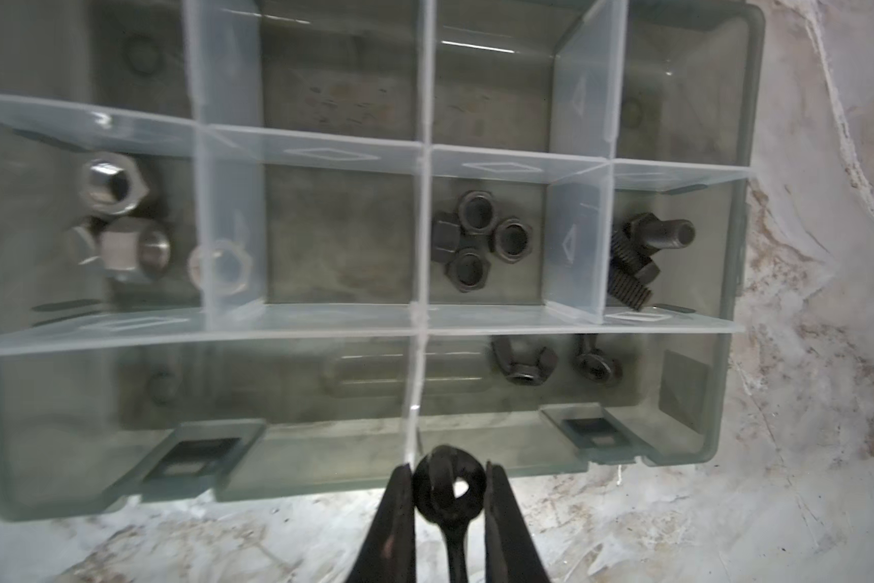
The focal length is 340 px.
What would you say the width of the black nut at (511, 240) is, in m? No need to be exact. Approx. 0.02 m.
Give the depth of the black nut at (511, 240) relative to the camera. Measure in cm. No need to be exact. Approx. 18 cm.
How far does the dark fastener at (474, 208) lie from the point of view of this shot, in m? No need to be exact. Approx. 0.17 m.
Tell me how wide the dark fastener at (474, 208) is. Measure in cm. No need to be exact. Approx. 2 cm.
